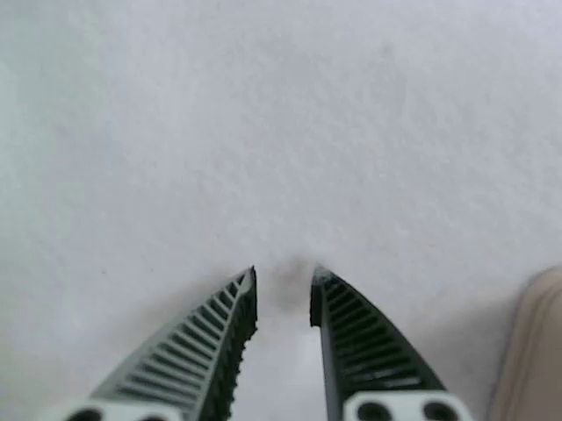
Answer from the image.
camera-to-point x=65, y=163 distance: 13.3 cm
point x=200, y=69 depth (from camera): 12.8 cm
3D distance between point x=191, y=176 and point x=200, y=69: 3.4 cm
point x=502, y=313 depth estimate: 13.1 cm
point x=303, y=234 observed depth: 13.2 cm
